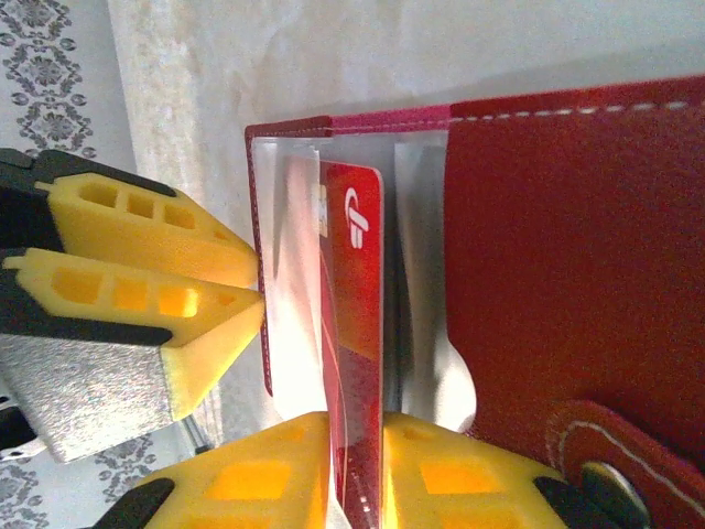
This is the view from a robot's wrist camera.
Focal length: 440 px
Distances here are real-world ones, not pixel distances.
Q: Calculate the distance from the spot at (232, 436) to the spot at (267, 83). A rough figure will do.
A: roughly 0.24 metres
Q: Relative to the camera, is the spot at (538, 251) nearer than the spot at (232, 436)?
A: yes
Q: How much distance separates the camera from the spot at (105, 19)? A rough figure will do.
A: roughly 0.50 metres
Q: How far does the camera sit from the spot at (156, 231)? A rough figure will do.
A: roughly 0.13 metres
Q: Does the spot at (528, 374) lie farther from the camera than the spot at (87, 309)?
A: no
Q: More than 0.06 metres between the camera and the spot at (267, 83)?
A: yes
Q: Based on this photo, what's the distance between the spot at (105, 19) and the spot at (87, 309)? A rough figure will do.
A: roughly 0.55 metres
Q: In the actual world, the spot at (538, 251) is how far from the spot at (156, 231)? A rough figure will do.
A: roughly 0.11 metres
